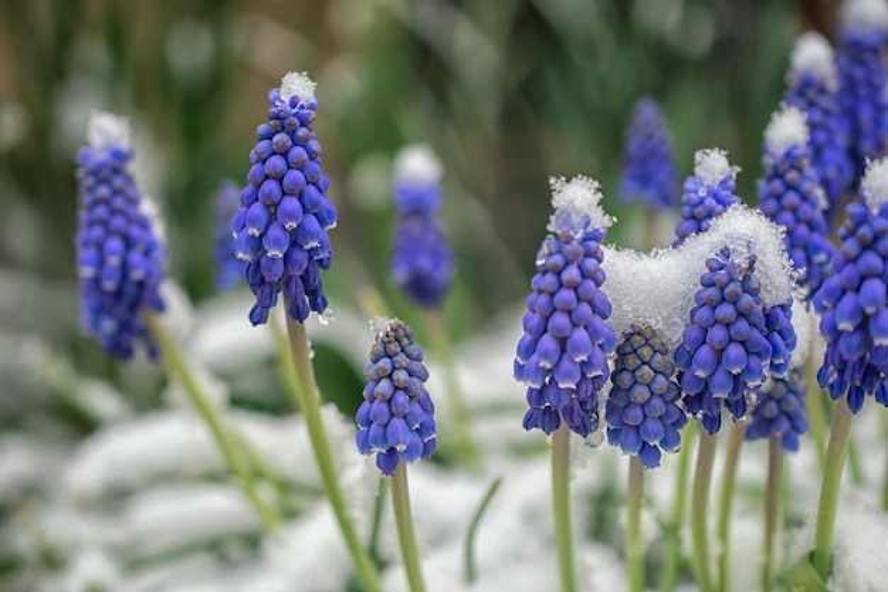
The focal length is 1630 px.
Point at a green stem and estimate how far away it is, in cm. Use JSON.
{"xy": [207, 415], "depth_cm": 40.1}
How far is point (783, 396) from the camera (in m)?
0.338
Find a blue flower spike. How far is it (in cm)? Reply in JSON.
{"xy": [566, 315], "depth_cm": 29.4}
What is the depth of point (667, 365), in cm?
30.2
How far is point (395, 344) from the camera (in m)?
0.310
